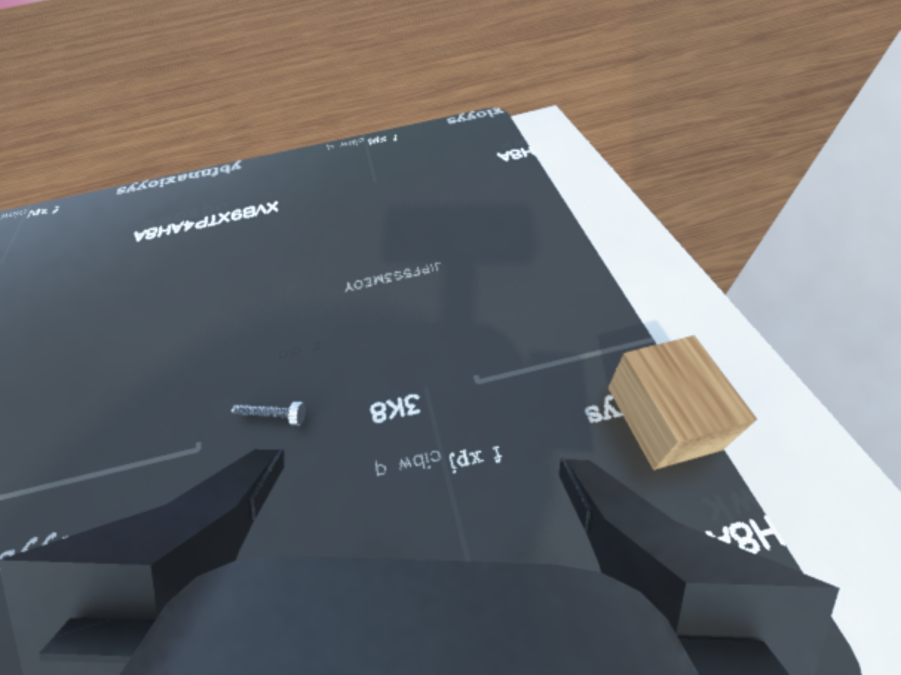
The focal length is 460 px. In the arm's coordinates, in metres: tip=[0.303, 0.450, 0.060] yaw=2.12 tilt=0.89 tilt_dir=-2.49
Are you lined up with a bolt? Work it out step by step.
Bolt: pixel (294, 413)
Where the gripper would land, going straight down: (440, 524)
Gap right in the image ≈ -0.060 m
Gap up in the image ≈ 0.040 m
Image right, in the arm's axes = (cos(yaw), sin(yaw)) = (cos(2.12), sin(2.12)) = (-0.522, 0.853)
Image up, in the arm's axes = (-sin(yaw), cos(yaw)) = (-0.853, -0.522)
Move = gap right * image right + gap up * image up = -0.060 * (-0.522, 0.853) + 0.040 * (-0.853, -0.522) = (-0.003, -0.072) m
Target = tip + move = (0.303, 0.450) + (-0.003, -0.072) = (0.300, 0.378) m
Length of the move = sqrt((-0.003)^2 + (-0.072)^2) = 0.072 m
Lined up (within 0.02 m)? 0.072 >= 0.02, so no
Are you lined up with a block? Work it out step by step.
Block: pixel (679, 401)
Where the gripper would land, going straight down: (440, 524)
Gap right in the image ≈ 0.083 m
Gap up in the image ≈ 0.034 m
Image right, in the arm's axes = (cos(yaw), sin(yaw)) = (cos(2.12), sin(2.12)) = (-0.522, 0.853)
Image up, in the arm's axes = (-sin(yaw), cos(yaw)) = (-0.853, -0.522)
Move = gap right * image right + gap up * image up = 0.083 * (-0.522, 0.853) + 0.034 * (-0.853, -0.522) = (-0.072, 0.053) m
Target = tip + move = (0.303, 0.450) + (-0.072, 0.053) = (0.231, 0.503) m
Length of the move = sqrt((-0.072)^2 + 0.053^2) = 0.089 m
Lined up (within 0.02 m)? 0.089 >= 0.02, so no
